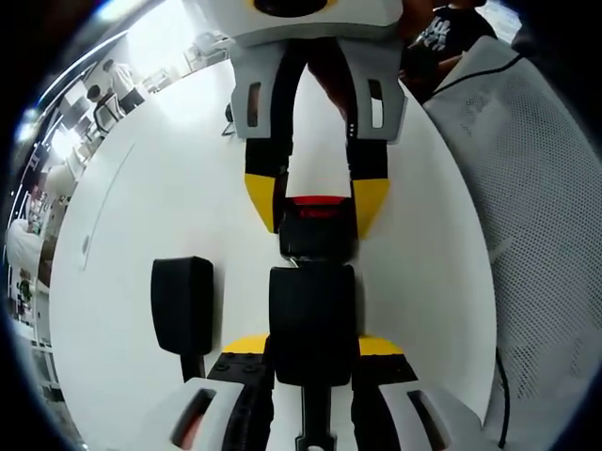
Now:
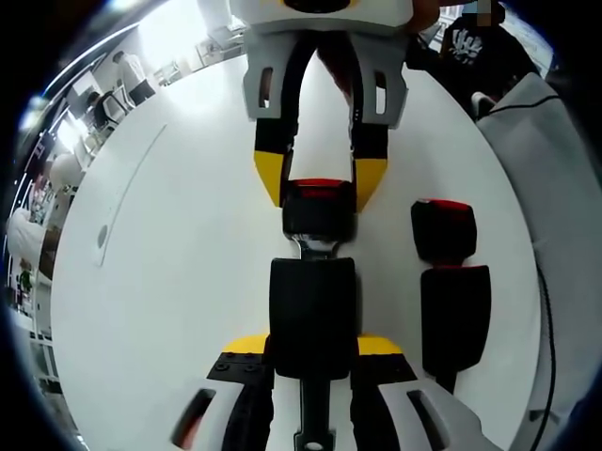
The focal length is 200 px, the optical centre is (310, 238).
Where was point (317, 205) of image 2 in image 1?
moved
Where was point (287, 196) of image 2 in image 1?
moved
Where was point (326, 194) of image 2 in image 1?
moved
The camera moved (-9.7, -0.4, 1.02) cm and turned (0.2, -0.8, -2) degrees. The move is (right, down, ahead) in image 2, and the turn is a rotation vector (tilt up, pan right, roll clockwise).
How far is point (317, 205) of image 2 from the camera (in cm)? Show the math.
Same point in image 1: it moved, so can't triangulate
Estimated depth ≈ 13.0 cm
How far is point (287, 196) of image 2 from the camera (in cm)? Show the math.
Same point in image 1: it moved, so can't triangulate
Estimated depth ≈ 13.9 cm
